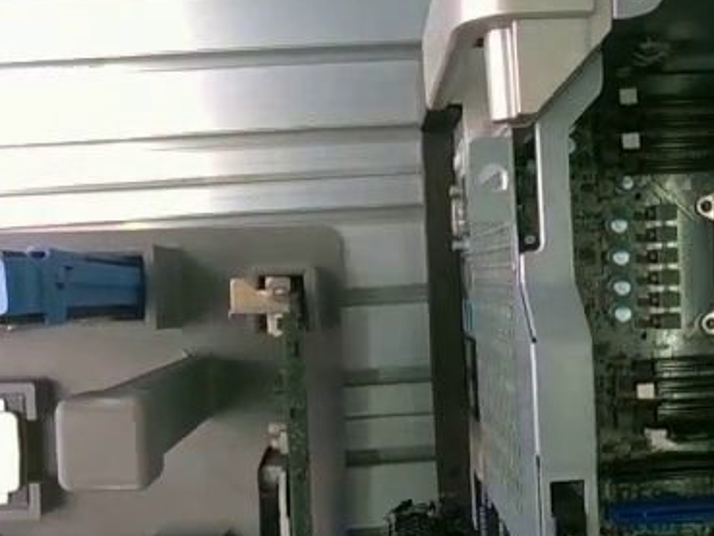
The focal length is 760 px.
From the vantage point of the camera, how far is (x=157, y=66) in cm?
38.2

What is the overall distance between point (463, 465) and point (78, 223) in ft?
0.726

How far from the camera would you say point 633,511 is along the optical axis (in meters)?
0.349

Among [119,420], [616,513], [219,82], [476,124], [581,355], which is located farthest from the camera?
[219,82]

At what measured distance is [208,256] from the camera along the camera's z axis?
0.375 metres

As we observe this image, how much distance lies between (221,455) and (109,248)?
11.3 cm

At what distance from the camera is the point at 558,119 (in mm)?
222

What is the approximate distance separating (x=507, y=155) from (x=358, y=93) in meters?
0.169

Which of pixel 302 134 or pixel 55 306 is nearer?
pixel 55 306

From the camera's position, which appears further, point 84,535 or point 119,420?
point 84,535

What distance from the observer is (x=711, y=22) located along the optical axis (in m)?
0.273

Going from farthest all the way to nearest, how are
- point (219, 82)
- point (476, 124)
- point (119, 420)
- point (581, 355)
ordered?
1. point (219, 82)
2. point (476, 124)
3. point (119, 420)
4. point (581, 355)

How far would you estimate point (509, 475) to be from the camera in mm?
252

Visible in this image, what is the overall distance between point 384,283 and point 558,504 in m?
0.185

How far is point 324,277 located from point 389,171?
61mm

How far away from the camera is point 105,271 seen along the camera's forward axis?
29.0 cm

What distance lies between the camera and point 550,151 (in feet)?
0.730

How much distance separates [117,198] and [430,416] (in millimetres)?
188

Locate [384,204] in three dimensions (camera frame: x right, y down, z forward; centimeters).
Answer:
(1.4, -3.1, 37.7)

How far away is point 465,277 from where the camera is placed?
34.1 centimetres

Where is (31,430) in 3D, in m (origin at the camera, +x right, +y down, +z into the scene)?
(-0.155, 0.078, 0.366)

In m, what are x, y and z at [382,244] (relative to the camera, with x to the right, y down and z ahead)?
(0.013, -0.011, 0.377)

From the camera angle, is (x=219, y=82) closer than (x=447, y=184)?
No
